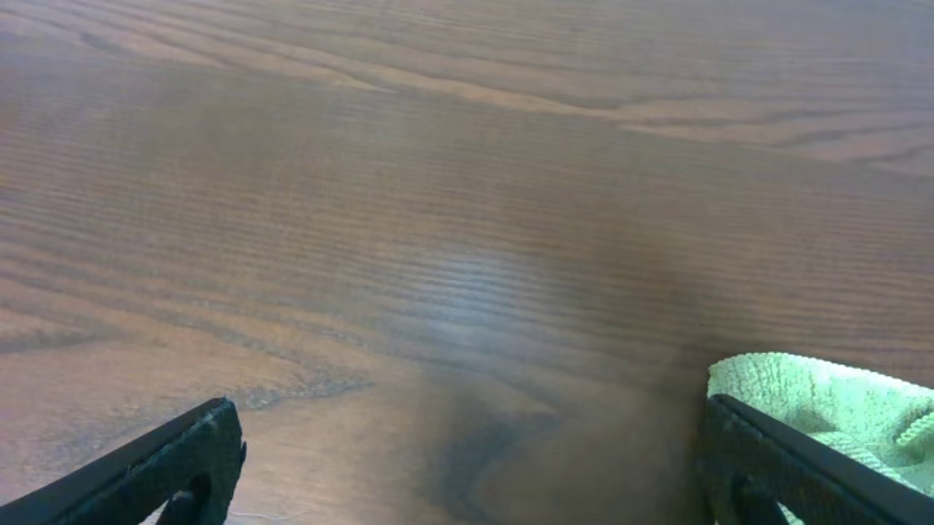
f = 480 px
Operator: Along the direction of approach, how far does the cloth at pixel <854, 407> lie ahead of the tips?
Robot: 3in
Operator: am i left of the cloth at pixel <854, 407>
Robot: Yes
